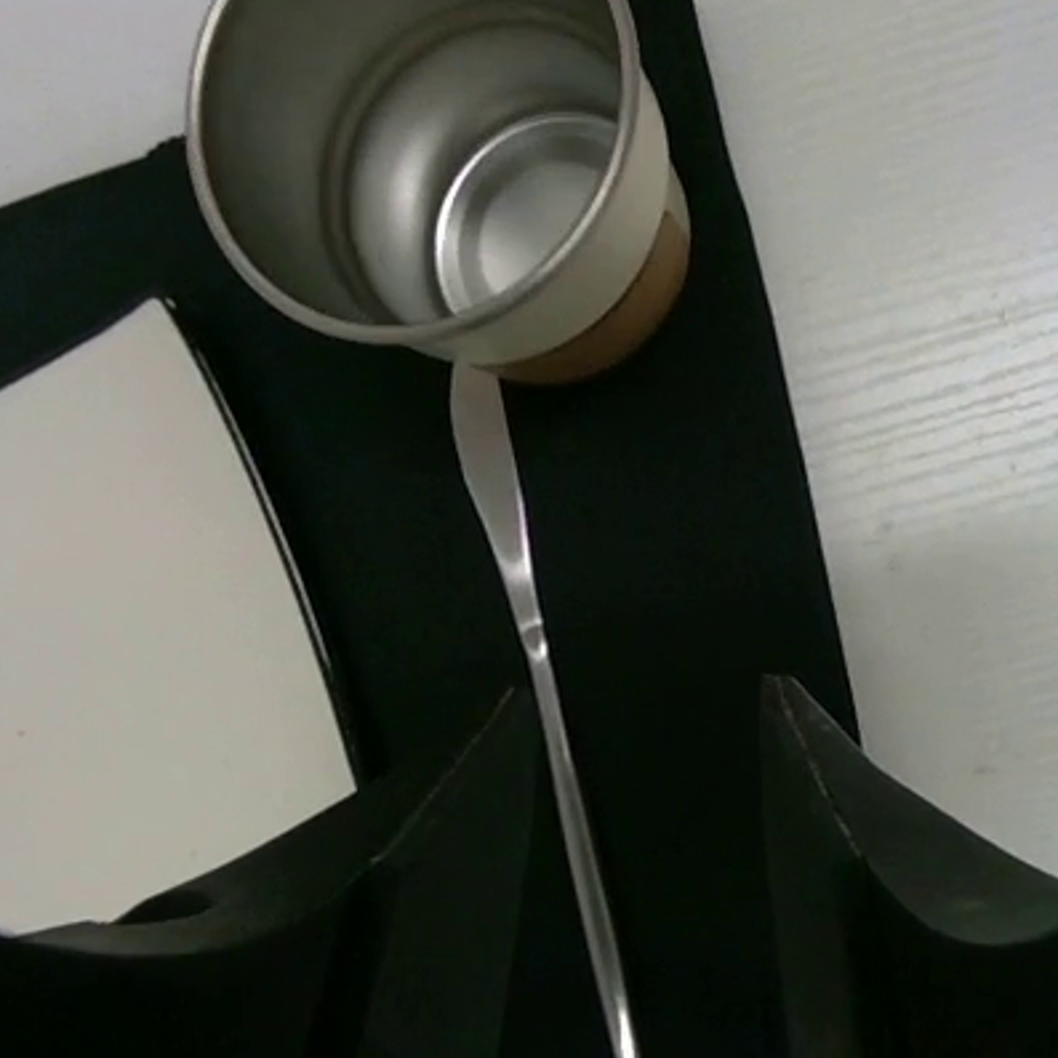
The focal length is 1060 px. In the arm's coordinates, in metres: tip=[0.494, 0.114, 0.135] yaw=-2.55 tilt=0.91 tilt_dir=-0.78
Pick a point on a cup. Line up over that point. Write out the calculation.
Cup: at (427, 134)
Where the gripper would land: (767, 654)
Offset right in the picture: about -0.066 m
Offset up in the picture: about 0.114 m
Picture right, in the arm's axes = (cos(yaw), sin(yaw)) = (cos(-2.55), sin(-2.55)) = (-0.830, -0.558)
Picture up, in the arm's axes = (-sin(yaw), cos(yaw)) = (0.558, -0.830)
Move = offset right * picture right + offset up * picture up = -0.066 * (-0.830, -0.558) + 0.114 * (0.558, -0.830) = (0.118, -0.058) m
Goal = tip + move = (0.494, 0.114) + (0.118, -0.058) = (0.612, 0.056) m
Length of the move = sqrt(0.118^2 + (-0.058)^2) = 0.131 m
Lined up before the move (within 0.02 m)? 0.131 >= 0.02, so no
